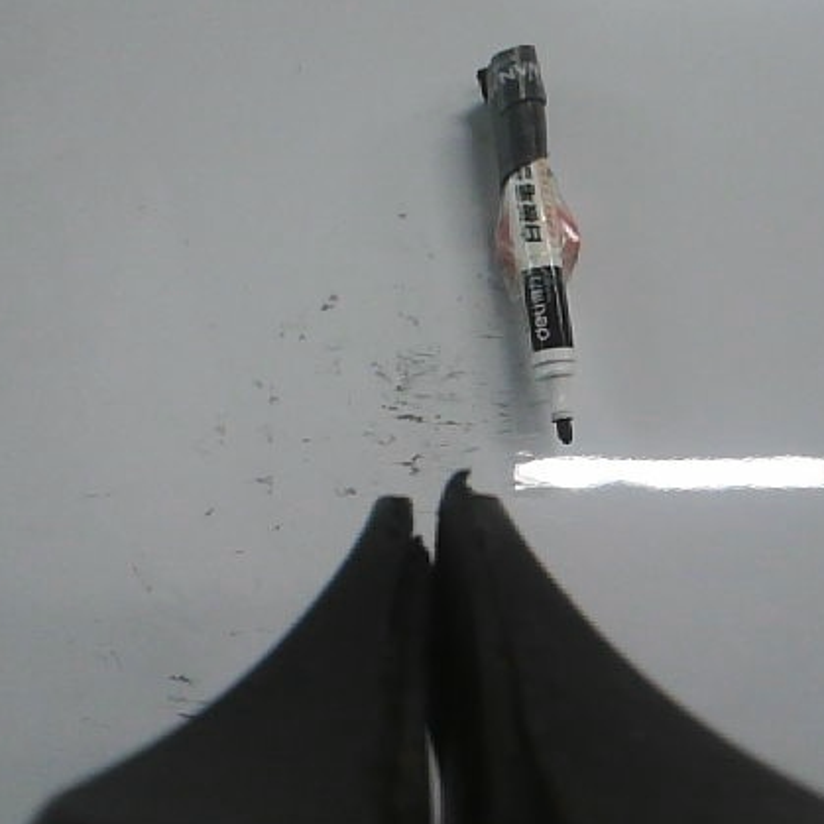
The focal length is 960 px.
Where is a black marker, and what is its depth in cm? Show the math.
Position in the image: (535, 244)
Edges: (493, 57), (569, 377)
Span in pixels = sqrt((569 - 493)**2 + (377 - 57)**2) = 329 px
Actual span ~ 11.6 cm
Depth = focal length * actual span / span in pixels = 960 * 11.6 / 329 = 33.8 cm
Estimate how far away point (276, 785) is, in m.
0.060
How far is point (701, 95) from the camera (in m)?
0.357
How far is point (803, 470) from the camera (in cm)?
33.3
